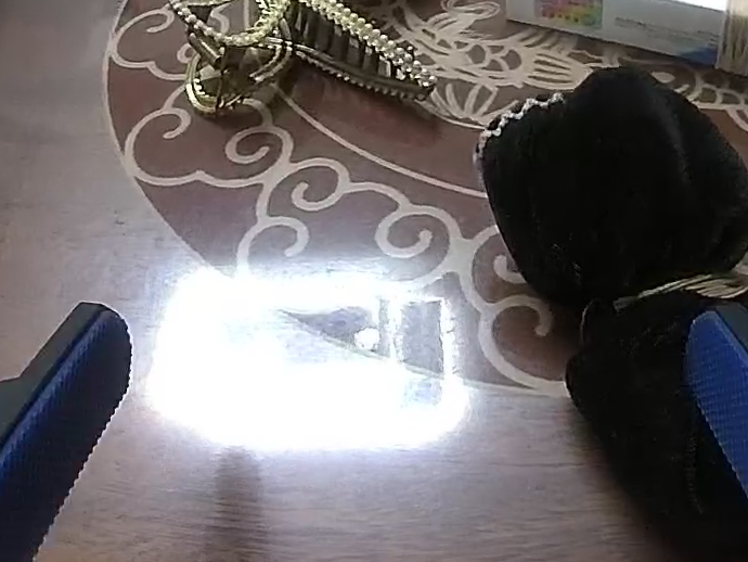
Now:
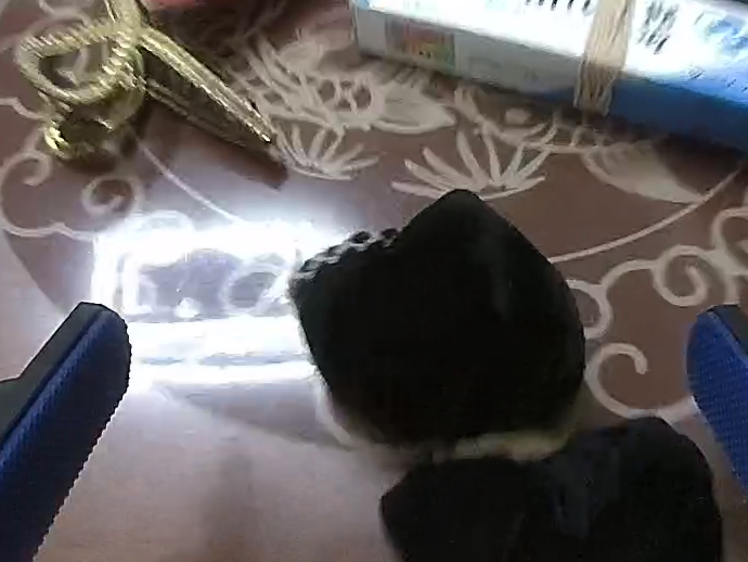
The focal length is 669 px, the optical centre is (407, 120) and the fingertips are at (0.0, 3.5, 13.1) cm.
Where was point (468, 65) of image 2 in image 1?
[615, 28]
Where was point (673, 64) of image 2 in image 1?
out of view
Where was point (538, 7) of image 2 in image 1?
out of view
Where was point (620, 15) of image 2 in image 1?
out of view
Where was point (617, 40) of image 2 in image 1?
out of view
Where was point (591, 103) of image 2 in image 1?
[733, 61]
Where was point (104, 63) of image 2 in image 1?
[257, 16]
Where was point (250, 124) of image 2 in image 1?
[410, 71]
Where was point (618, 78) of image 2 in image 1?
out of view
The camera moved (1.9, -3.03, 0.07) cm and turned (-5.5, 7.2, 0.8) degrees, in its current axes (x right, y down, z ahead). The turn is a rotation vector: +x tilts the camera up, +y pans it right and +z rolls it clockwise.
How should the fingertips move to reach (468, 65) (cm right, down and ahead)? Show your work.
Match in image 1: (615, 28)
Lens distortion: small
Corrected for the turn = (615, 28) rotated by (5.5, -7.2, -0.8) degrees = (527, -37)
Parallax in y = -37 - 65 = -102 px
Pixels from centre = -37 - 120 = -157 px
Depth = (focal length × move down - pixels from centre × move ahead) / parallax = (669 × (-3.03) - (-157) × 0.07) / (-102) = (-2027.07 - (-10.99)) / (-102) = -2016.08 / (-102) = 19.8 cm
Right of the camera = (x - centre x) × depth / focal length = (468 - 407) × 19.8 / 669 = 1.8 cm
Down from the camera = (y - centre y) × depth / focal length = (65 - 120) × 19.8 / 669 = -1.6 cm
From the fingertips = (right, down, depth) - fingertips = (1.8, -1.6, 19.8) - (0.0, 3.5, 13.1) = (1.8, -5.1, 6.7) cm
Between the fingers? no
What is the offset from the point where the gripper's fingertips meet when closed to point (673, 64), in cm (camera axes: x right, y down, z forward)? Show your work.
Match in image 1: out of view, so can't triangulate
Depth by eye ≈ 17.0 cm
Right of the camera ≈ 7.2 cm
Down from the camera ≈ -1.5 cm
From the fingertips = (right, down, depth) - fingertips = (7.2, -1.5, 17.0) - (0.0, 3.5, 13.1) = (7.2, -5.0, 3.9) cm
Between the fingers? no
